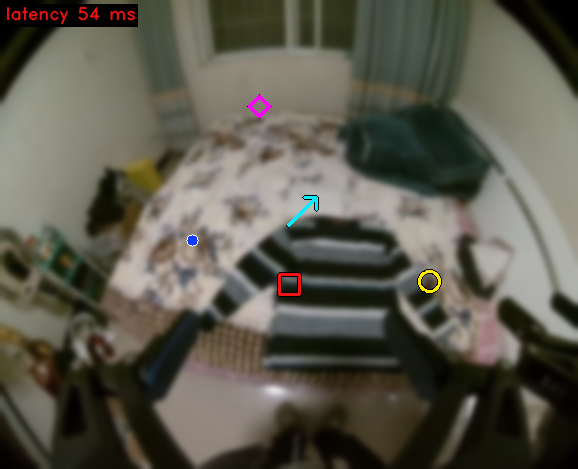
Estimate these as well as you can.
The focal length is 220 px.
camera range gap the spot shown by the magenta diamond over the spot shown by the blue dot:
81 centimetres
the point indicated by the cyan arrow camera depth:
93 centimetres
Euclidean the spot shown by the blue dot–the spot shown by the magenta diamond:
144 centimetres
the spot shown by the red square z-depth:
72 centimetres
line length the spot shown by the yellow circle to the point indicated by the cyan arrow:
58 centimetres
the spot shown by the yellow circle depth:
71 centimetres
